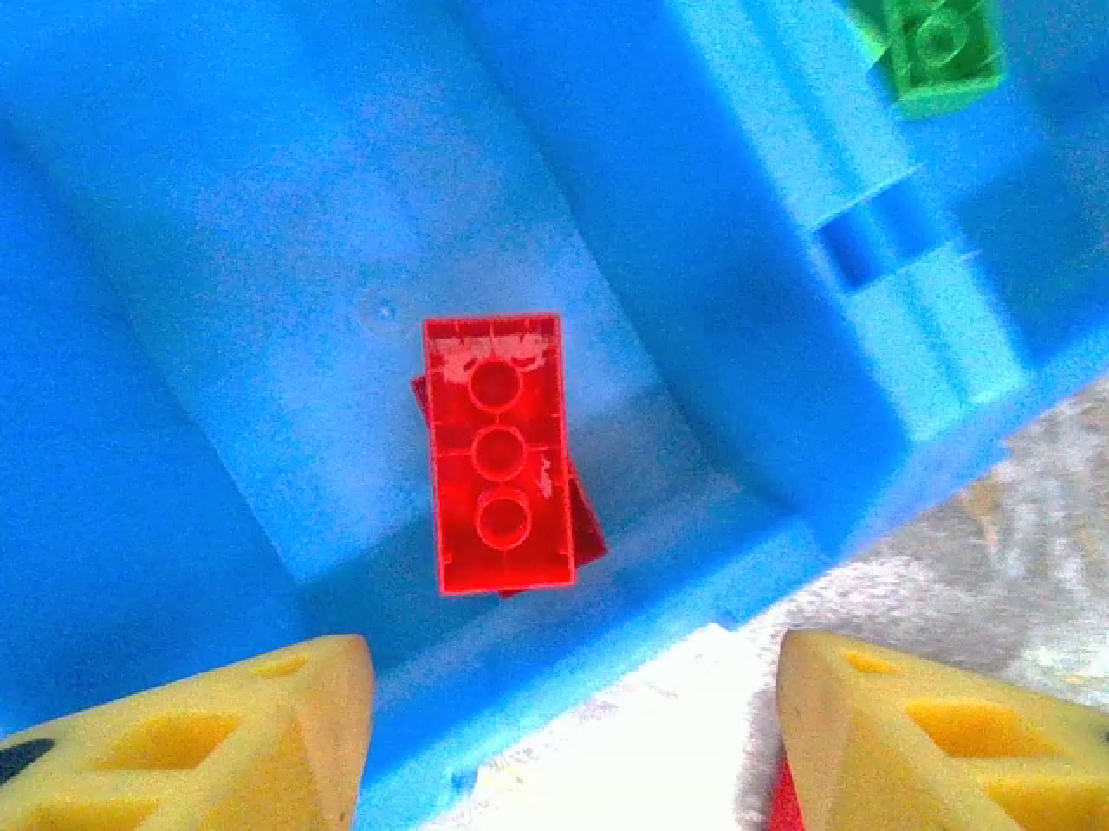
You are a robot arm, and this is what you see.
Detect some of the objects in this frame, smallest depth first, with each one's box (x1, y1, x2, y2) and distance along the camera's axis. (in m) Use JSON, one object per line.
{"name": "blue plastic bin", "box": [0, 0, 1109, 829], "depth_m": 0.114}
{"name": "red toy brick", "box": [425, 315, 575, 594], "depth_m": 0.162}
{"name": "red toy brick", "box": [411, 376, 608, 568], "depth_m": 0.181}
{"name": "green toy brick", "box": [846, 3, 889, 64], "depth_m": 0.194}
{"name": "green toy brick", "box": [884, 0, 1005, 118], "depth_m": 0.197}

